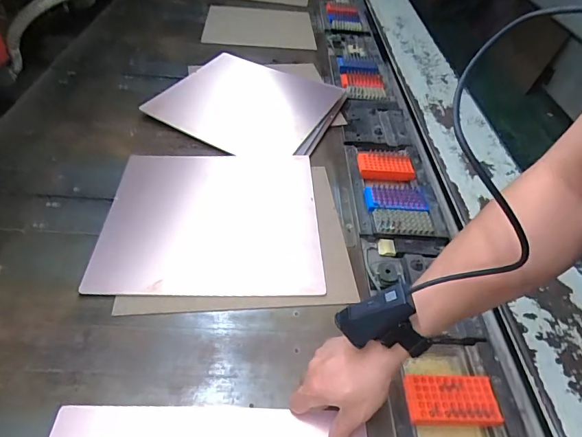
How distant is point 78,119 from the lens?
871 millimetres

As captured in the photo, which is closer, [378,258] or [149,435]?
[149,435]

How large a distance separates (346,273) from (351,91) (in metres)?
0.574

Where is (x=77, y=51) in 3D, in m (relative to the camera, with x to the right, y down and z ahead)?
(-0.582, -0.456, 1.076)

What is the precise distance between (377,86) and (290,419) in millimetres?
866

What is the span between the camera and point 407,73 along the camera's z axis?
1.057 m

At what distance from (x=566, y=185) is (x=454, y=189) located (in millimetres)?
394

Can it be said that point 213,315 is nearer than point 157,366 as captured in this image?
No

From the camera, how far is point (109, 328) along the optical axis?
53.6 centimetres

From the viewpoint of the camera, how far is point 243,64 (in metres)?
1.024

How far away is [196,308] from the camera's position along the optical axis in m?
0.567

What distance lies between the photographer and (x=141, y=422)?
45.6 centimetres

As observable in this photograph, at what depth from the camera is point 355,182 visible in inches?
31.89

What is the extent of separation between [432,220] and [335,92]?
44.2 centimetres

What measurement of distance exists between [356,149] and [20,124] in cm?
70.8

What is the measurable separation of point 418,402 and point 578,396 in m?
0.185

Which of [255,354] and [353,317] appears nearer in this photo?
[353,317]

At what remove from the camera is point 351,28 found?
136.4 cm

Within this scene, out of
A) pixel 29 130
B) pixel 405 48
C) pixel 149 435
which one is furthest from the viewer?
pixel 405 48

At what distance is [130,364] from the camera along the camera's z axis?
1.657ft

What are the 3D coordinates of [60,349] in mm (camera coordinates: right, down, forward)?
(-300, 170, 511)

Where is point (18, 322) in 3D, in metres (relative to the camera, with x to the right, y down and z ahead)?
(-0.367, 0.140, 0.531)

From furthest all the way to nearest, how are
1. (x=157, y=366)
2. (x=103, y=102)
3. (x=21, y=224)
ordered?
(x=103, y=102) > (x=21, y=224) > (x=157, y=366)
